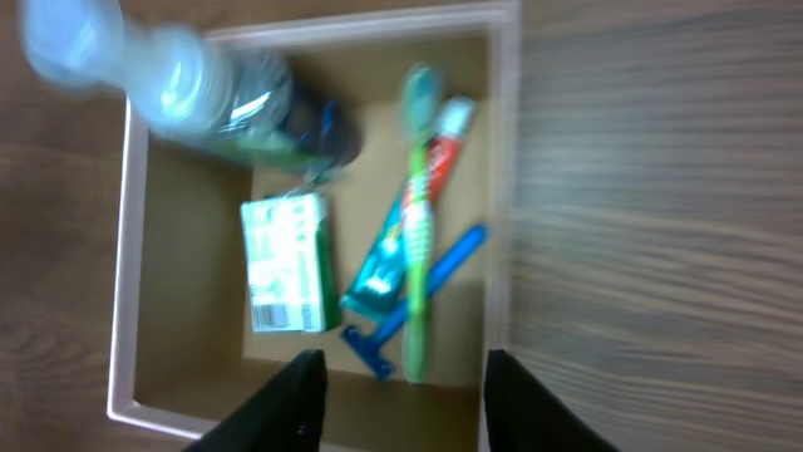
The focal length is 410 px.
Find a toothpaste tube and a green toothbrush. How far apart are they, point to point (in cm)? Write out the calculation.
Toothpaste tube: at (369, 299), depth ≈ 25.8 cm
Green toothbrush: at (422, 83), depth ≈ 19.6 cm
Offset in the image plane ≈ 11.9 cm
Depth offset = 25.8 - 19.6 = 6.2 cm
Distance = √(offset in the image plane² + depth offset²) = √(11.9² + 6.2²) = 13.4 cm
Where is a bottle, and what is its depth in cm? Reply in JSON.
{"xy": [221, 101], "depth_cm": 17.6}
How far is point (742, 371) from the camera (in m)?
0.214
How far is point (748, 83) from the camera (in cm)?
21.9
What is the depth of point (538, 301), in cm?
24.4
